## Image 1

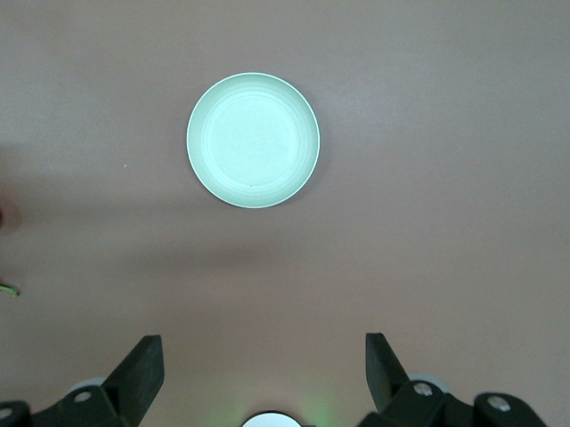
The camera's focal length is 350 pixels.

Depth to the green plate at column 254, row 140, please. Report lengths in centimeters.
59.9 centimetres, roughly.

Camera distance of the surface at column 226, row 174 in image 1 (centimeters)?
60.9 centimetres from the camera.

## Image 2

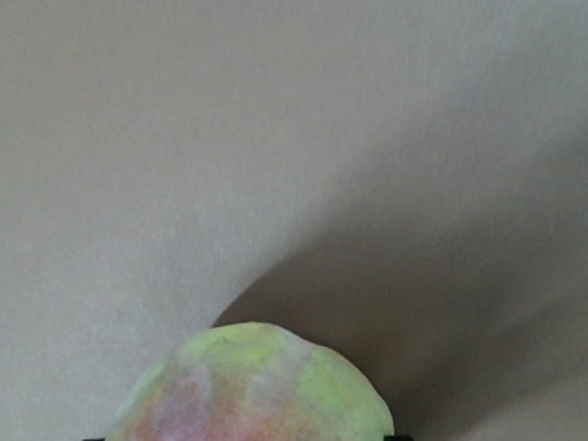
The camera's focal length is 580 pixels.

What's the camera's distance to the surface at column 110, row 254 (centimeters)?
Roughly 18.7 centimetres.

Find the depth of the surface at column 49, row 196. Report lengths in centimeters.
Close to 18.9 centimetres.

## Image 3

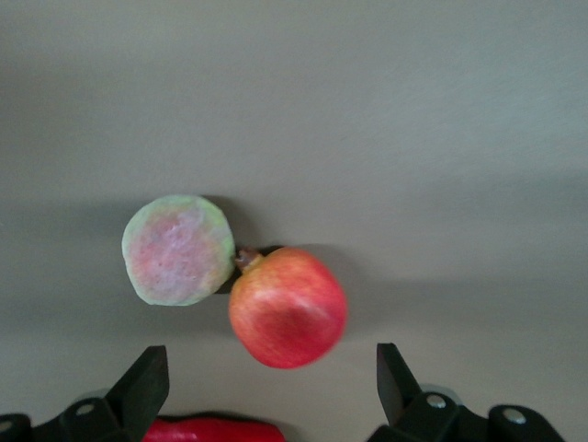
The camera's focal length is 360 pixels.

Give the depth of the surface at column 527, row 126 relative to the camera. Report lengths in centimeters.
I'd estimate 24.5 centimetres.

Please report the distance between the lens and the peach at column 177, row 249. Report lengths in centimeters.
About 21.8 centimetres from the camera.

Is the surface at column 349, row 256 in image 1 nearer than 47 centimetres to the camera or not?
no

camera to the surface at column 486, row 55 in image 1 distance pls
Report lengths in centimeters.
It's 57.4 centimetres away.

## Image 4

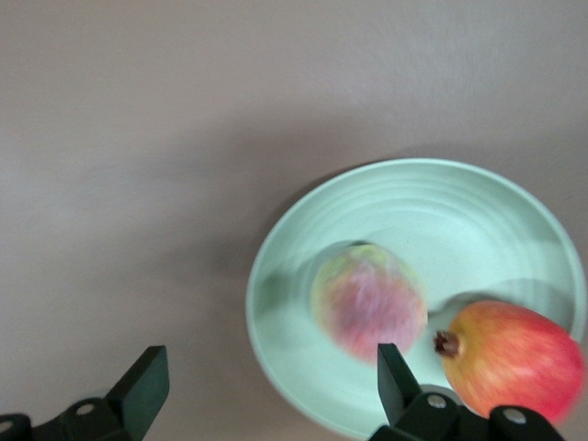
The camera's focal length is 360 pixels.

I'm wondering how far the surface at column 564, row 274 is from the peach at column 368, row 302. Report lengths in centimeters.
I get 14.0 centimetres.

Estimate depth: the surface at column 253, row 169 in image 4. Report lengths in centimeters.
Depth: 25.6 centimetres.

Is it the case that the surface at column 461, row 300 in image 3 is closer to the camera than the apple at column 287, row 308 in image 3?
no

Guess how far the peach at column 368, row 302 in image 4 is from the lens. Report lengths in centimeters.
I'd estimate 21.4 centimetres.

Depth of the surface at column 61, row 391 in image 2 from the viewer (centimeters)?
Its depth is about 20.3 centimetres.

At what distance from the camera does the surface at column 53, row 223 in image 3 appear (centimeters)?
Estimated at 28.4 centimetres.

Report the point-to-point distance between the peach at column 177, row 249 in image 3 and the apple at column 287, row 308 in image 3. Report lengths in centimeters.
7.7 centimetres

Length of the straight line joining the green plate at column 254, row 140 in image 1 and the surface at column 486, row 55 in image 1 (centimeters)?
approx 41.8 centimetres

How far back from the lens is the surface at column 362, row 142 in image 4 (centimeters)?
I'd estimate 24.2 centimetres.

